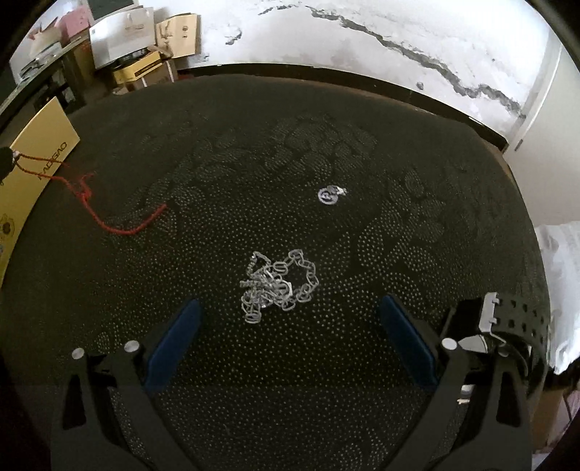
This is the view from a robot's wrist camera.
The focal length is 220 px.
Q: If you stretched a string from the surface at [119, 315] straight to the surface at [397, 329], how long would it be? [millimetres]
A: Roughly 162 mm
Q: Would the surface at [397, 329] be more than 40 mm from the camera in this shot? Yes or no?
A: Yes
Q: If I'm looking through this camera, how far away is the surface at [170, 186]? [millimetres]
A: Roughly 155 mm
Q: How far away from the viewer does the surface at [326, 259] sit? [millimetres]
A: Roughly 126 mm
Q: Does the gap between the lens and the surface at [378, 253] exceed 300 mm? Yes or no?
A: No
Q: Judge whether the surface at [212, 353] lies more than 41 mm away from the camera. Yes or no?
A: Yes
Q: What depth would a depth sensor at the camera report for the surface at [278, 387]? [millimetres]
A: Roughly 93 mm
